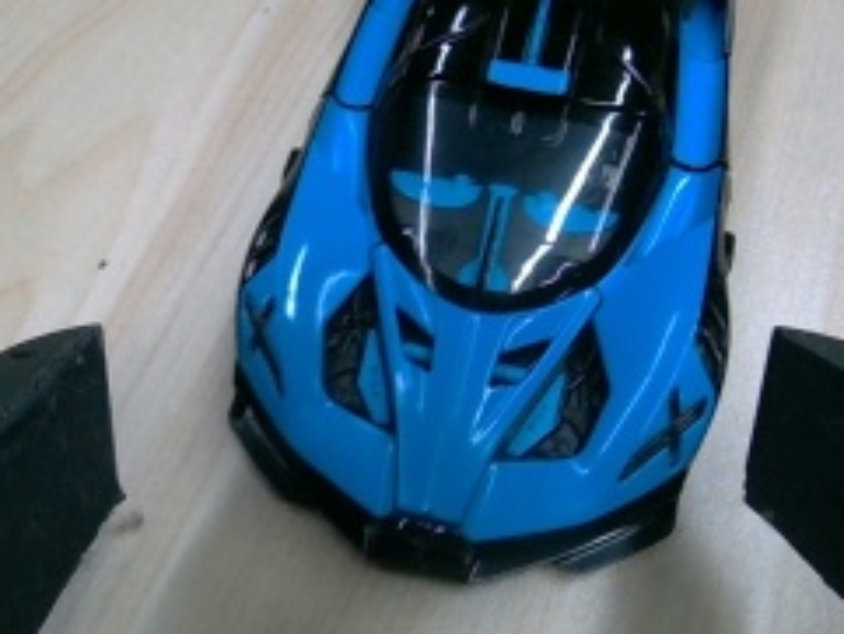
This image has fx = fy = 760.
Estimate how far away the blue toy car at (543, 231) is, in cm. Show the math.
Actual size ≈ 6.1 cm
Edge pixels: (269, 212), (730, 244)
Size in pixels = √((730 - 269)² + (244 - 212)²) = 462 px
Distance = focal length · actual size / size in pixels = 760 · 6.1 / 462 = 10.0 cm
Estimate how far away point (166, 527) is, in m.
0.115
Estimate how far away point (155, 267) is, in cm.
13.6
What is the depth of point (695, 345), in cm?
9.4
